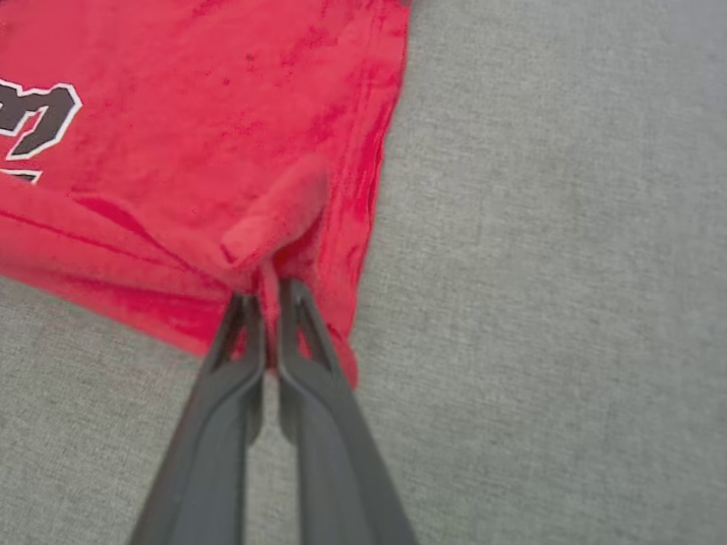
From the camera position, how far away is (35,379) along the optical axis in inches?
6.63

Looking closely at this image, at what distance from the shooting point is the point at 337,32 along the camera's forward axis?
0.250 metres

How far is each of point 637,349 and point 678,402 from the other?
22 mm

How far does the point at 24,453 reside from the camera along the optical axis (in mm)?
160

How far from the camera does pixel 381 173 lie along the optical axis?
8.68 inches

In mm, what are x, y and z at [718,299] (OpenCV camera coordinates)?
(134, 10, 215)

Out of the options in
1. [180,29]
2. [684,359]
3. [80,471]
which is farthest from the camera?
[180,29]

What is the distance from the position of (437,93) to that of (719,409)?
168 millimetres

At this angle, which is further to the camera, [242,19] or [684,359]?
[242,19]

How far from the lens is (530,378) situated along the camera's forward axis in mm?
192

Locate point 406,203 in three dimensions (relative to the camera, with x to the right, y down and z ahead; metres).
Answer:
(0.017, -0.029, 0.215)

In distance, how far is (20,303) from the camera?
0.583 feet

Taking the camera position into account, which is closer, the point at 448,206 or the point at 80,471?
the point at 80,471

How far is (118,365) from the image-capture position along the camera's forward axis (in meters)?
0.174

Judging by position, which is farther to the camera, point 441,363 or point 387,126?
point 387,126

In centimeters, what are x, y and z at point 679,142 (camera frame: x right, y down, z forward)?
(14.0, -5.8, 24.8)

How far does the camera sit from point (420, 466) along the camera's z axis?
175 mm

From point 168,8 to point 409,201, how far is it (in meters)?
0.171

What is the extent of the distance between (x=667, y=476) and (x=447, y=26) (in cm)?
22.3

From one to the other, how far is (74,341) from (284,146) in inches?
4.73

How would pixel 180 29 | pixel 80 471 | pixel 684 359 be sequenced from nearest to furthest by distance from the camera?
pixel 80 471 < pixel 684 359 < pixel 180 29

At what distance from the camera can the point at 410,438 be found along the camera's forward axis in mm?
178

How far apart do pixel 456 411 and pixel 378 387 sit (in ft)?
0.091
